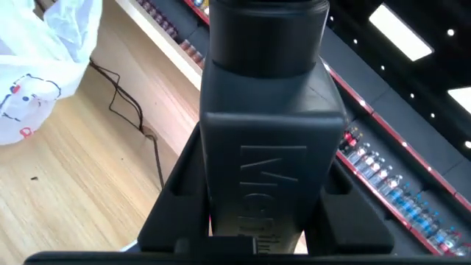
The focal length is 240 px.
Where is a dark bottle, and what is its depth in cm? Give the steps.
Location: (272, 125)
Edge pixels: (200, 126), (345, 126)
Size in the image = 345 - 200 = 145 px
Physical size ~ 3.2 cm
Distance from the camera = focal length * physical size / size in the image = 240 * 3.2 / 145 = 5.3 cm
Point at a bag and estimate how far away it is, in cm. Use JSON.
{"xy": [48, 46], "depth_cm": 26.9}
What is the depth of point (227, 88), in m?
0.06
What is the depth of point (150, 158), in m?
0.45
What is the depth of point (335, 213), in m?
0.07
